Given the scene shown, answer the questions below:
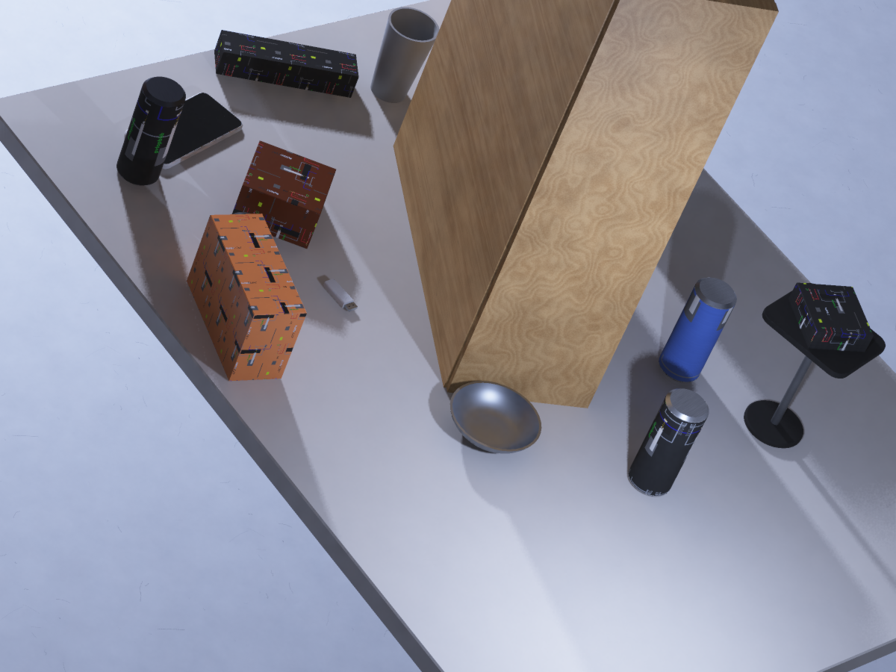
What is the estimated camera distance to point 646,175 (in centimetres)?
376.2

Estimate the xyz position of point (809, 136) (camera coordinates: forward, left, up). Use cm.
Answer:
(601.1, -63.9, 35.4)

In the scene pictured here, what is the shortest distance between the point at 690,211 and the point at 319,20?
5.240 ft

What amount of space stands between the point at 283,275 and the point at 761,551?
64.1cm

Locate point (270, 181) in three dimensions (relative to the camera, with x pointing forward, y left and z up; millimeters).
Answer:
(4044, 211, 184)

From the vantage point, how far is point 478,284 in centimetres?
388.9

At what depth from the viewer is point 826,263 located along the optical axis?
5763mm

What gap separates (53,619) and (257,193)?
89.9 centimetres

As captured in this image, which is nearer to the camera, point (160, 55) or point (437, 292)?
point (437, 292)

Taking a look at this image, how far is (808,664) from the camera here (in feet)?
12.552

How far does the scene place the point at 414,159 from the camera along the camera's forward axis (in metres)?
4.170

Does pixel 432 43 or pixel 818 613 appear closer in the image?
pixel 818 613

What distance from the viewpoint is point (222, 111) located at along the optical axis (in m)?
4.191

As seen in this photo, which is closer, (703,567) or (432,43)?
(703,567)

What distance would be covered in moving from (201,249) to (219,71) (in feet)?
1.328

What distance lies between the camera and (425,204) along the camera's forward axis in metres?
4.111

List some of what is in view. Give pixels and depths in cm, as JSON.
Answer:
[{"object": "box", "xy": [286, 63], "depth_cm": 425.2}]

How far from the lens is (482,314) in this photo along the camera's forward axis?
12.730ft
